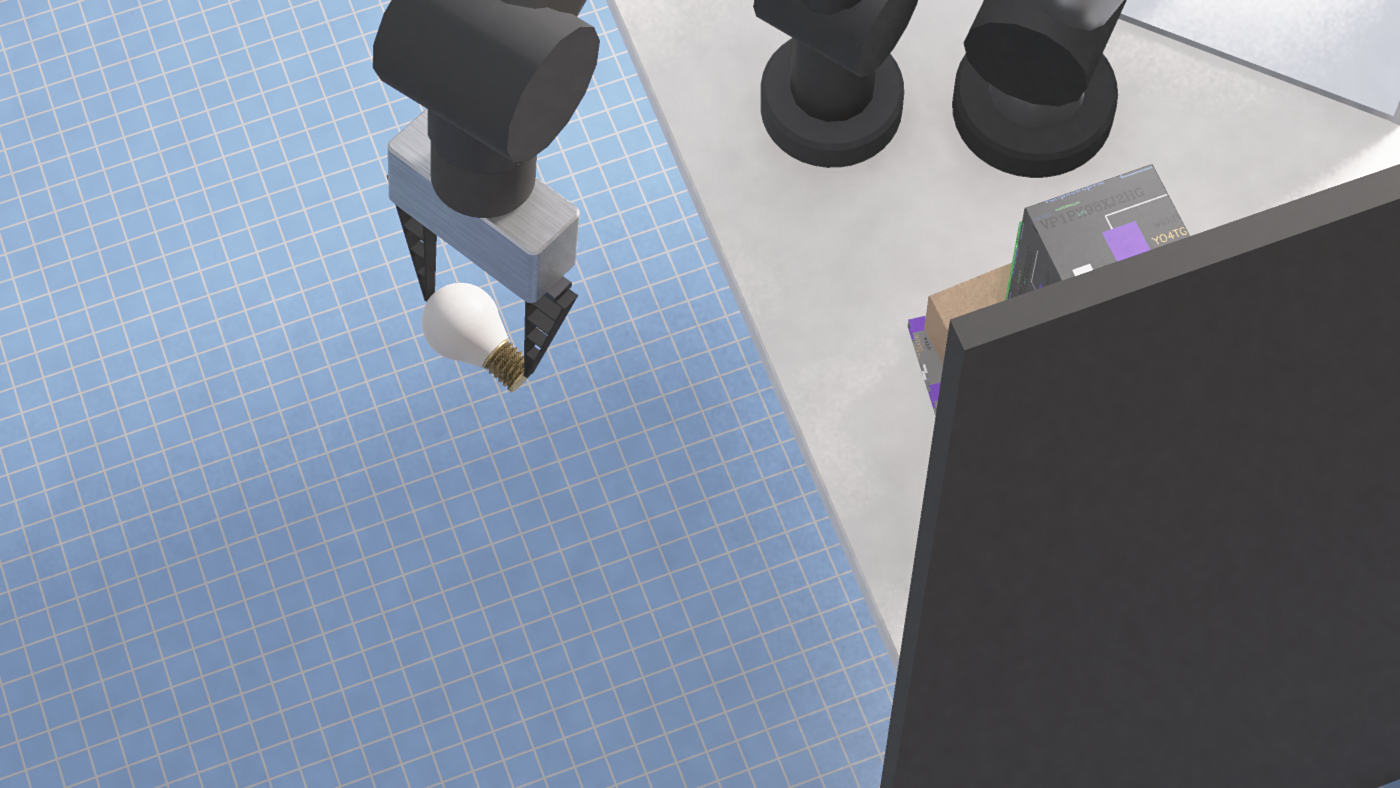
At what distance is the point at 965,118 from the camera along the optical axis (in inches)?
86.62

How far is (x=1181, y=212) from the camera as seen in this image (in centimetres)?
219.8

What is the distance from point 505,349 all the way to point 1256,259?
0.525 meters

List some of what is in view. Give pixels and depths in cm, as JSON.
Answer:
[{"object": "bulb", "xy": [472, 332], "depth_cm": 180.8}]

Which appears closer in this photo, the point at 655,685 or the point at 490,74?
the point at 490,74

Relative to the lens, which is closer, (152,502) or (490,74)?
(490,74)

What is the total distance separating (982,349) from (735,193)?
2.423 ft

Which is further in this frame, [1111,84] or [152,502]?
[152,502]

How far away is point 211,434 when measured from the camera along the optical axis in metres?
3.055

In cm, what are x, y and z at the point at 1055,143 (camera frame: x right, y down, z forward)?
(28.1, -19.8, 218.6)

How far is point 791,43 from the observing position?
2230mm

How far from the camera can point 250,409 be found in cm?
306.7

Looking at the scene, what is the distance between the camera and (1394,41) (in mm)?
2254

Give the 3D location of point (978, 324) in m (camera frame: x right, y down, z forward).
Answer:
(0.151, -0.038, 1.494)

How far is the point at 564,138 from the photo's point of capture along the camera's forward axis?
3212mm

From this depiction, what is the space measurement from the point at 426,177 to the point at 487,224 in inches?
1.94

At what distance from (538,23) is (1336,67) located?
3.091 feet

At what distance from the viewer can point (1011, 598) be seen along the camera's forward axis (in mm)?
1885
